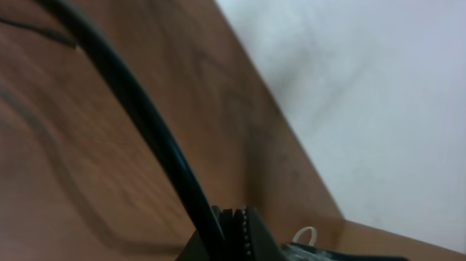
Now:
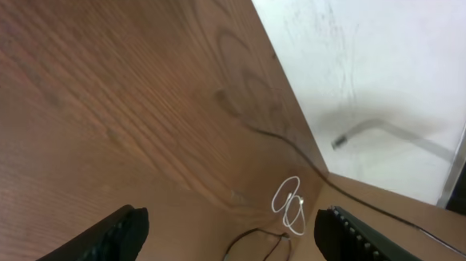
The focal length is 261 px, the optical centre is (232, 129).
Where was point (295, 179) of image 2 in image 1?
[310, 230]
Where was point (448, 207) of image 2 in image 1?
out of view
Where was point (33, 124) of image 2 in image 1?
[55, 190]
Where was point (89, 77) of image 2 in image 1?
[107, 144]
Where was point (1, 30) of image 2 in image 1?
[37, 110]
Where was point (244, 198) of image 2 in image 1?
hidden
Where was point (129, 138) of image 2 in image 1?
[142, 198]
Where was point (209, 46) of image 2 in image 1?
[215, 107]
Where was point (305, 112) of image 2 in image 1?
[313, 160]
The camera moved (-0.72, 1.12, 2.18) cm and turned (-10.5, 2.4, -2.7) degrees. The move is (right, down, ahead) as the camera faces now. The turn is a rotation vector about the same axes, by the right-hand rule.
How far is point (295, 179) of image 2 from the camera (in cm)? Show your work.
In image 1: (310, 230)
Lens distortion: small
Without the rotation = (310, 230) rotated by (10.5, -2.4, 2.7) degrees = (291, 180)
Shift in x = 291 - 295 = -4 px, too small to triangulate
Depth by eye ≈ 81.1 cm
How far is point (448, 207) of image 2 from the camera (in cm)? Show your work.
In image 1: out of view, so can't triangulate
Depth by eye ≈ 82.7 cm
